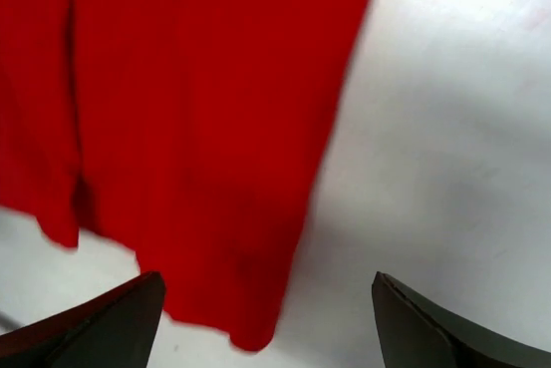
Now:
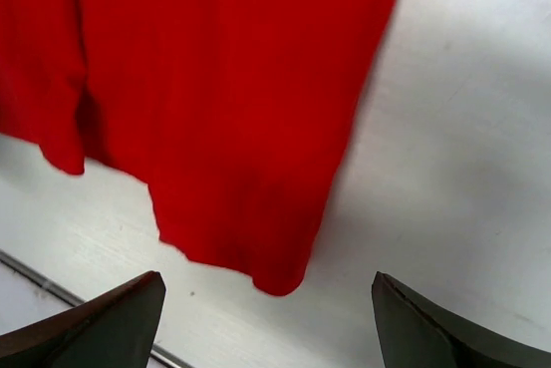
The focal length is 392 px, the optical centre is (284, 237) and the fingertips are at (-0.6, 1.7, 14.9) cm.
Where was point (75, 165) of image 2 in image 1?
[70, 240]
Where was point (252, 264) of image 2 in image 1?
[230, 319]
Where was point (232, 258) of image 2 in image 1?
[211, 314]
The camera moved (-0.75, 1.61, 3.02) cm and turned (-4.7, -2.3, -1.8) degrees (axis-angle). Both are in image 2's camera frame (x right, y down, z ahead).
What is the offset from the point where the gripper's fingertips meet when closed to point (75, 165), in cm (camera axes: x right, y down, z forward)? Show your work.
In image 1: (70, 240)
Lens distortion: small
Without the rotation = (70, 240) rotated by (4.7, 2.3, 1.8) degrees = (90, 202)
Shift in y = 202 − 165 = 37 px
Pixels from centre = 202 − 237 = -35 px
Depth = (focal length × move down − pixels from centre × move ahead) / shift = (392 × 1.61 − (-35) × 3.02) / 37 = (631.12 − (-105.7)) / 37 = 736.82 / 37 = 19.9 cm
Right of the camera = (x − centre x) × depth / focal length = (75 − 284) × 19.9 / 392 = -10.6 cm
Down from the camera = (y − centre y) × depth / focal length = (165 − 237) × 19.9 / 392 = -3.7 cm
From the fingertips = (right, down, depth) − fingertips = (-10.6, -3.7, 19.9) − (-0.6, 1.7, 14.9) = (-10.0, -5.4, 5.0) cm
Between the fingers? no
